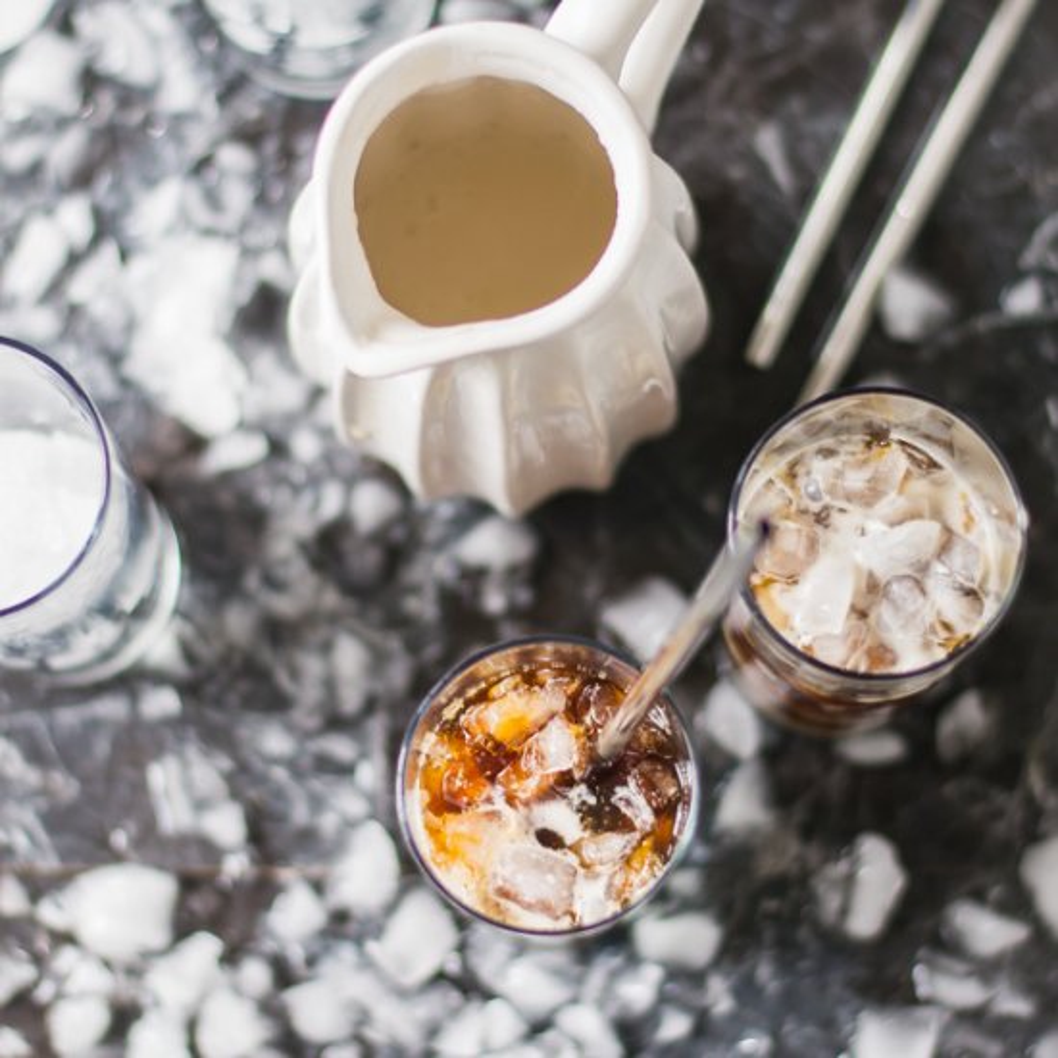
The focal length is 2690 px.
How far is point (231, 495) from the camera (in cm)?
72.7
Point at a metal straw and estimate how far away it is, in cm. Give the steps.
Position in the image: (683, 639)
Edge pixels: (599, 758), (762, 522)
Apparent size = √((762 − 599)² + (758 − 522)²) = 287 px
True size ≈ 6.5 cm
Depth = focal length × true size ÷ apparent size = 2690 × 6.5 ÷ 287 = 60.9 cm
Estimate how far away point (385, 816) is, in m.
0.71
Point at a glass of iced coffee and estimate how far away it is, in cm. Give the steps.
Position in the image: (870, 558)
Edge pixels: (797, 728), (932, 401)
Apparent size = √((932 − 797)² + (728 − 401)²) = 354 px
True size ≈ 8.9 cm
Depth = focal length × true size ÷ apparent size = 2690 × 8.9 ÷ 354 = 67.6 cm
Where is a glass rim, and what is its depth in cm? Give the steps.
Position in the image: (404, 787)
Edge pixels: (420, 703), (666, 876)
Apparent size = √((666 − 420)² + (876 − 703)²) = 301 px
True size ≈ 7.4 cm
Depth = focal length × true size ÷ apparent size = 2690 × 7.4 ÷ 301 = 66.1 cm
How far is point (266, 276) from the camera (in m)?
0.74
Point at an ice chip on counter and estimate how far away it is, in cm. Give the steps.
Position in the image: (122, 910)
Edge pixels: (66, 910), (174, 908)
Apparent size = √((174 − 66)² + (910 − 908)²) = 108 px
True size ≈ 2.9 cm
Depth = focal length × true size ÷ apparent size = 2690 × 2.9 ÷ 108 = 72.2 cm
